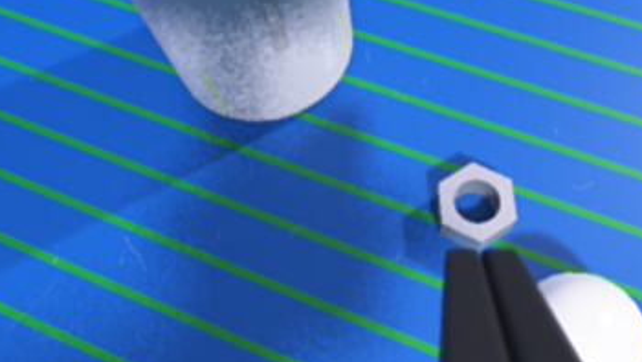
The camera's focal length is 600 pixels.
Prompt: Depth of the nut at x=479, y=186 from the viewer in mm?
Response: 214

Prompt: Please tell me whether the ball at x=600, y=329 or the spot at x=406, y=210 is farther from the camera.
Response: spot at x=406, y=210

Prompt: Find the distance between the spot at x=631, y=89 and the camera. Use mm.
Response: 229

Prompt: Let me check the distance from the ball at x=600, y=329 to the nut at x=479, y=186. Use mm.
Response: 69

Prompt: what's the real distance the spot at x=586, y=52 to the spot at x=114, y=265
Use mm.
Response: 204

